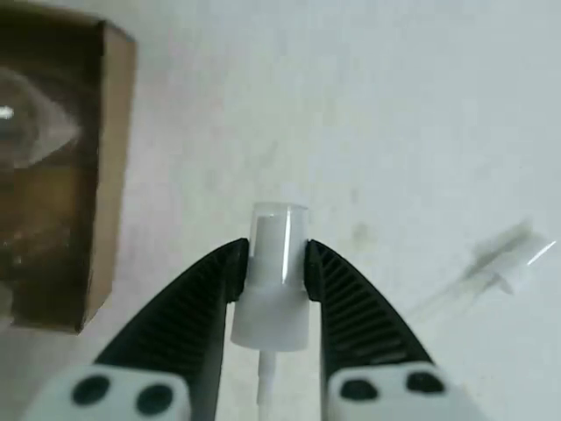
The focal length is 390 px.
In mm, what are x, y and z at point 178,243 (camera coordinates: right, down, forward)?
(-66, 20, 241)

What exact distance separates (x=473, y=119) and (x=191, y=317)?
22.3 centimetres

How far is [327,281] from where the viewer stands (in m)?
0.12

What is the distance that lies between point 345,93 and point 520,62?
113 mm

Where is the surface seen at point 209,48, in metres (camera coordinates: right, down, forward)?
(-0.045, -0.094, 0.230)

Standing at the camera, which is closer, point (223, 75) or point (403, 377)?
point (403, 377)

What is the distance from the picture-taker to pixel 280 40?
0.769 ft

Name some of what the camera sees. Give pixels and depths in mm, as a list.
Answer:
- box (110,175): 211 mm
- worktop (351,105): 242 mm

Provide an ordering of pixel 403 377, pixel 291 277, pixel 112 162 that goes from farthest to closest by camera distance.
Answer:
1. pixel 112 162
2. pixel 291 277
3. pixel 403 377

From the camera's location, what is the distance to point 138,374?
7.8 centimetres

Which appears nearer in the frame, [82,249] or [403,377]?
[403,377]

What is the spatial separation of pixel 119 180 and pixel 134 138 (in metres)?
0.03

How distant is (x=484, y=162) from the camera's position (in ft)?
0.83

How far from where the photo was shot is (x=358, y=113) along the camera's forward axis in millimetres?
243

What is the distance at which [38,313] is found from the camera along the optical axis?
211 mm

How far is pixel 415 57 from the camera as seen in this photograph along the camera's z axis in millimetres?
242

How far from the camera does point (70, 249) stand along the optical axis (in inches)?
9.30

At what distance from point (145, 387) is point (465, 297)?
243mm
